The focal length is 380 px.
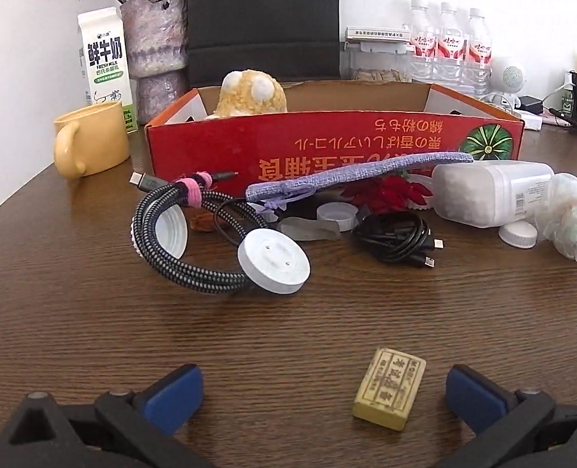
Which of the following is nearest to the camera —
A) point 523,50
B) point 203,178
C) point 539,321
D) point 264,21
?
point 539,321

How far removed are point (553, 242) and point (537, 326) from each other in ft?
0.305

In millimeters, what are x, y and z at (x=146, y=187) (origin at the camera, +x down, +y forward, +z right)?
(-33, 243, -95)

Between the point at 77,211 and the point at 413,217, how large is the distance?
1.008 feet

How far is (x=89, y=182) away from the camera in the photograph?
1.345ft

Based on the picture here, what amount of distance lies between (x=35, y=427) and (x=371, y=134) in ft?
0.949

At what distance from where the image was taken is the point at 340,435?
0.426 ft

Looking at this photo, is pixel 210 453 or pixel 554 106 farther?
pixel 554 106

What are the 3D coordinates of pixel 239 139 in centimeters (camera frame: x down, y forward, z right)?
(-7.4, 29.2, -3.9)

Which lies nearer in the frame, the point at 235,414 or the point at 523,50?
the point at 235,414

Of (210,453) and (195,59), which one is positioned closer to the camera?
(210,453)

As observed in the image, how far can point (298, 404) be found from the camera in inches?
5.69

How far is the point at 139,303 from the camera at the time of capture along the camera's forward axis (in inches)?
8.19

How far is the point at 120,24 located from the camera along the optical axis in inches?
20.84

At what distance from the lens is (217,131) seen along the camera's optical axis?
11.34 inches

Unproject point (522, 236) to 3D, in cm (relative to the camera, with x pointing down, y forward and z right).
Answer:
(-0.2, 23.4, 16.5)

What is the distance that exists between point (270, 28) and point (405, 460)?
2.086 ft

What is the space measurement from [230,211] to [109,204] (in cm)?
16.6

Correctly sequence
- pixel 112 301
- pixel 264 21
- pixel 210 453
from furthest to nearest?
1. pixel 264 21
2. pixel 112 301
3. pixel 210 453

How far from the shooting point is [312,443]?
12.8cm

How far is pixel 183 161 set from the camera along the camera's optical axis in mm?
299

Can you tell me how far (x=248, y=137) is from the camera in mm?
292

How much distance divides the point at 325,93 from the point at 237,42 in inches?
8.55
